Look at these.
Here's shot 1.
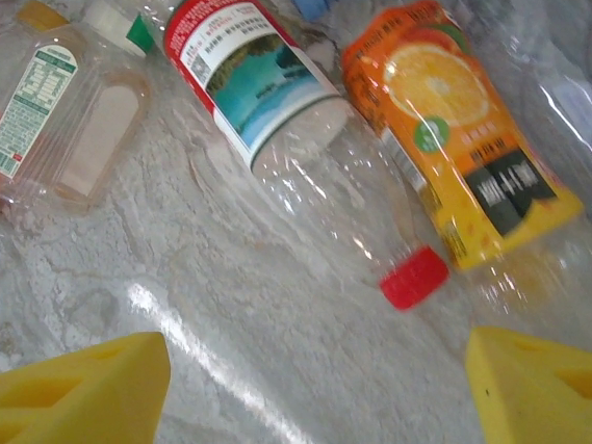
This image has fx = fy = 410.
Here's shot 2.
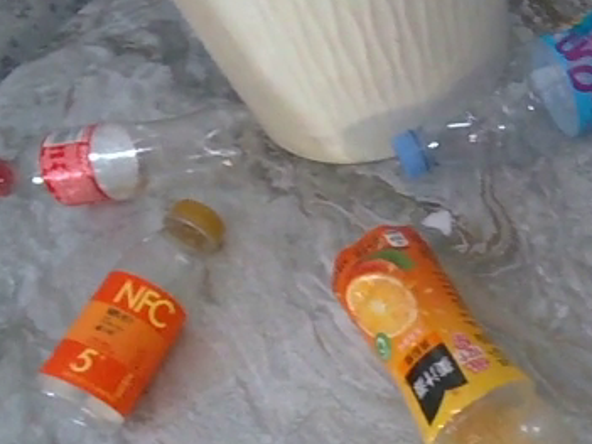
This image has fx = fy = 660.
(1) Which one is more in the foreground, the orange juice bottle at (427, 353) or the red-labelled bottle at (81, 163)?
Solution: The orange juice bottle.
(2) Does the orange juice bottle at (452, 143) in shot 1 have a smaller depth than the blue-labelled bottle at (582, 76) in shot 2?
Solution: Yep.
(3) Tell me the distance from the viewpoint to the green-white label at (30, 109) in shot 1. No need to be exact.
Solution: 0.22 meters.
